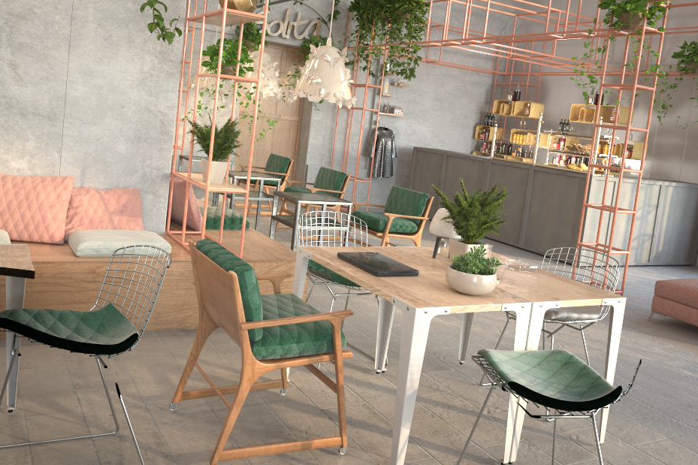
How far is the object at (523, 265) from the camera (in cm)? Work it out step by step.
Endpoints: (504, 262), (537, 270)
Physical size: about 20.6 cm
Size in the image = sqrt((537 - 504)^2 + (270 - 262)^2) = 34 px
Focal length: about 670 px
Distance from the camera = focal length * physical size / size in the image = 670 * 20.6 / 34 = 405.9 cm
